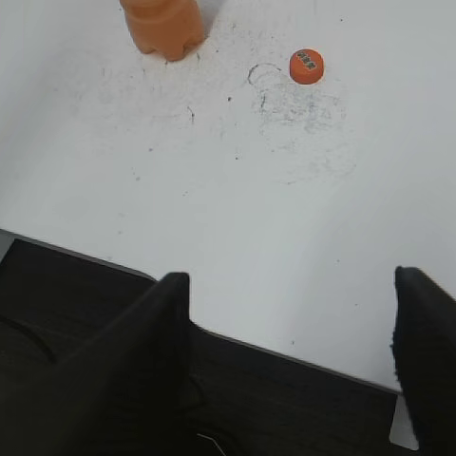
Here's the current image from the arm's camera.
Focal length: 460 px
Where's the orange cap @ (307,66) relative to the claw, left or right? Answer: Right.
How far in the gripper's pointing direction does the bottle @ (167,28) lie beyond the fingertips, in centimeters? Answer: 30.8 cm.
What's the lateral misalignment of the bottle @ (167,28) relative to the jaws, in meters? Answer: Left 0.095 m.
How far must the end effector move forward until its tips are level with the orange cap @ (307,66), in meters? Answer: 0.303 m.
